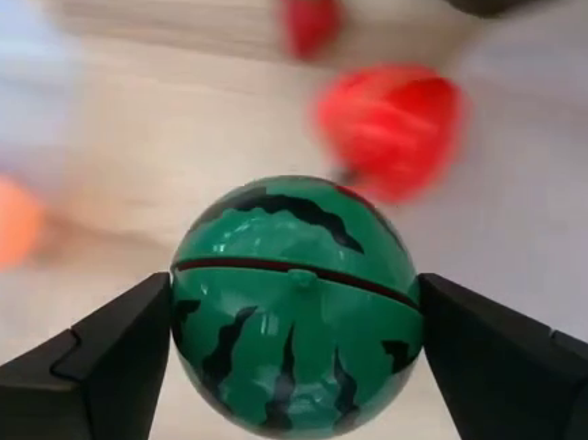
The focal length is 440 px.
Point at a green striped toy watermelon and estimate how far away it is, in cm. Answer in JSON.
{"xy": [298, 319], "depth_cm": 8.2}
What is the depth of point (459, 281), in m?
0.200
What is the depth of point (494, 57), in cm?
19.7
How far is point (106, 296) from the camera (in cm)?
26.2
